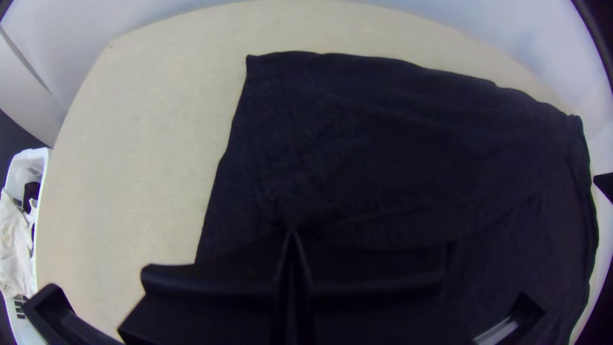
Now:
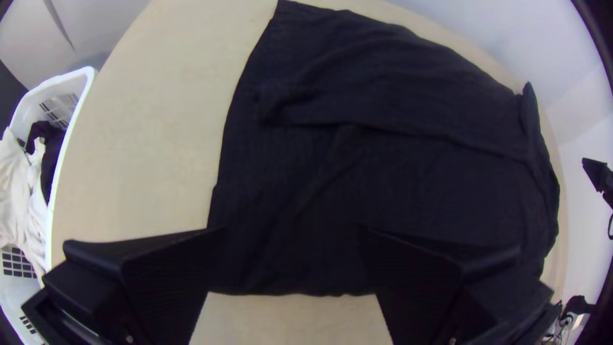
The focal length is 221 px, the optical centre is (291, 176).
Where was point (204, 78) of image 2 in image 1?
[113, 196]
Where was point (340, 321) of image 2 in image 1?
out of view
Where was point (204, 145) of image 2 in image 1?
[120, 293]
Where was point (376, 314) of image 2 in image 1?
out of view
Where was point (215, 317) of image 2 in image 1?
out of view
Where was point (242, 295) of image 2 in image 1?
out of view
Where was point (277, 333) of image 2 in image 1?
out of view
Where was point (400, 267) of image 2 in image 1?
on the gripper
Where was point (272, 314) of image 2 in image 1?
out of view
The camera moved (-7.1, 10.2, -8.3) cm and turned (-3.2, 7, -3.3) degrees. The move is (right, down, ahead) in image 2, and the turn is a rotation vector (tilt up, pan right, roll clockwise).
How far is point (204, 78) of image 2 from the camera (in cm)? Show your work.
Match in image 1: (113, 196)
Lens distortion: too large to triangulate
Depth by eye ≈ 20.1 cm
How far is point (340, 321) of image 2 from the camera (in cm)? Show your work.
Match in image 1: out of view, so can't triangulate
Depth by eye ≈ 15.1 cm
